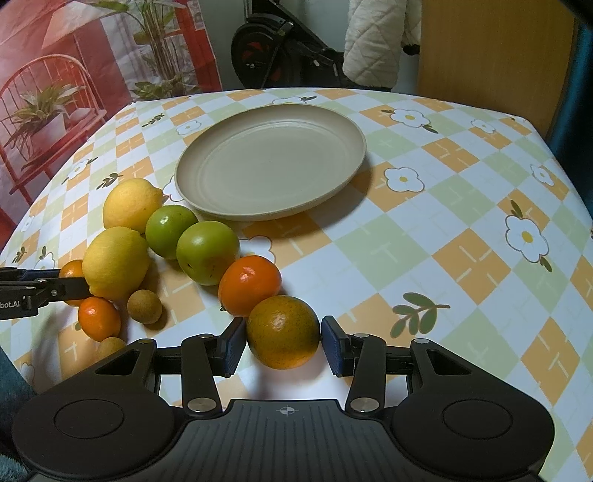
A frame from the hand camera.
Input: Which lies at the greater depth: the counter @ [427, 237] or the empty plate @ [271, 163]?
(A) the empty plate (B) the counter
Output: A
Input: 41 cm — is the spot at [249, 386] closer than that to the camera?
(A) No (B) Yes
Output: B
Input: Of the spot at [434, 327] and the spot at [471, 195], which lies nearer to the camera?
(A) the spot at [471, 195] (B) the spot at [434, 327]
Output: B
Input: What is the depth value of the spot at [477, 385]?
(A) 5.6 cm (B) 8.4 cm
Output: A
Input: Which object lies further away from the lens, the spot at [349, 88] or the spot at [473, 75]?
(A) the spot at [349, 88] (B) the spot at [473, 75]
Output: A
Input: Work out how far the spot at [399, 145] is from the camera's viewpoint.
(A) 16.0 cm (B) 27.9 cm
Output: B
